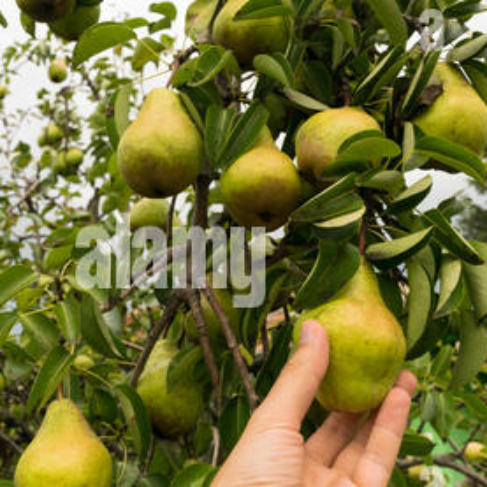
Input: I'm wondering whether the pear at pixel <357, 345> is less wide than 200 mm. (yes/no)
Output: yes
Input: For the log: distance between the green leaf at pixel <470, 348> and the small unripe pear at pixel <64, 470>?
Output: 292 mm
